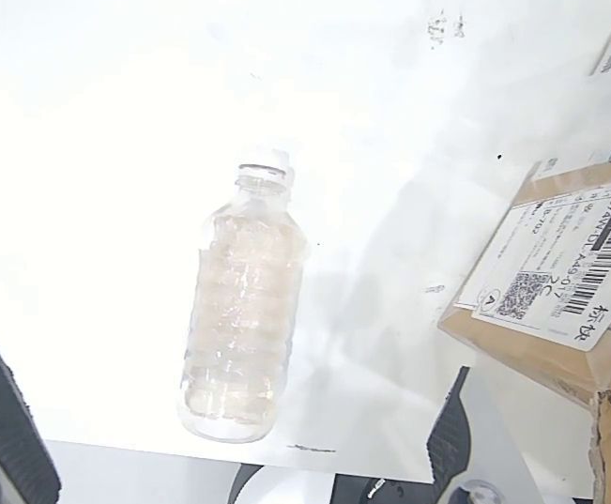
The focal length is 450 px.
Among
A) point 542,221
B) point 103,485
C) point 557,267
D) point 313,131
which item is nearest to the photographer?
point 557,267

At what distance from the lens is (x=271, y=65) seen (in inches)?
12.65

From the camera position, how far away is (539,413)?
341 mm

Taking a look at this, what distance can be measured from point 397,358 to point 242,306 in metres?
0.13

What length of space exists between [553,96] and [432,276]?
0.14 m

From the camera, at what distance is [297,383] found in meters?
0.32

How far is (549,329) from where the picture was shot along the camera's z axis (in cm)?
21.0

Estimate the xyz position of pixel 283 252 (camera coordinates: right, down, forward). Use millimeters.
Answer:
(-13, 0, 278)

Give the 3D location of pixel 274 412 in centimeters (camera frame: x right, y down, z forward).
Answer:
(-2.0, 11.1, 30.2)

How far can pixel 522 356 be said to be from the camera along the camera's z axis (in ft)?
0.71

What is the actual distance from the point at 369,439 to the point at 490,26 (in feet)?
0.95

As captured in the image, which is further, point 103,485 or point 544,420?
point 103,485

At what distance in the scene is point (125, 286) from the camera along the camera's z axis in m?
0.31

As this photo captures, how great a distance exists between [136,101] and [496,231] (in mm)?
257

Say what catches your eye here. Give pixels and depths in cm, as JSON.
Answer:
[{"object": "bottle", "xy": [239, 301], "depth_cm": 26.8}, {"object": "table", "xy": [42, 38], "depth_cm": 30.5}]

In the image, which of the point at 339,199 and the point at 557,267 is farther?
the point at 339,199

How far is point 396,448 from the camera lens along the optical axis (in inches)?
13.05

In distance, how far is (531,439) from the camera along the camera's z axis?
1.117 ft
